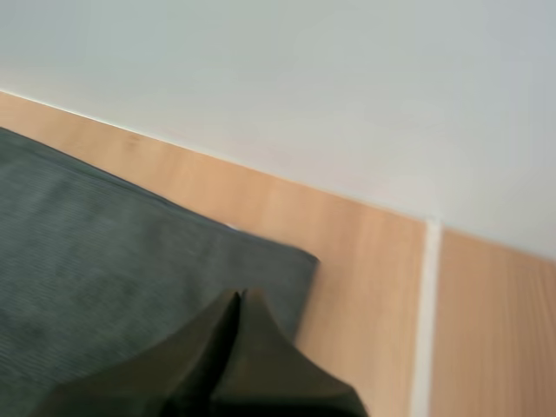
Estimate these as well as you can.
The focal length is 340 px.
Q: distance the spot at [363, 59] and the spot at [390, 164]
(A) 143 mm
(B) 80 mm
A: (B)
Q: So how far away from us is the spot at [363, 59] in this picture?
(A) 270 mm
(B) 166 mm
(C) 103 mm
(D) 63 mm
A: (B)
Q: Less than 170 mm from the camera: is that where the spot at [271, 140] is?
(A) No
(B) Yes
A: (A)
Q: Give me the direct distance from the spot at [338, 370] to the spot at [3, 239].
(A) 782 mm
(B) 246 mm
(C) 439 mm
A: (B)
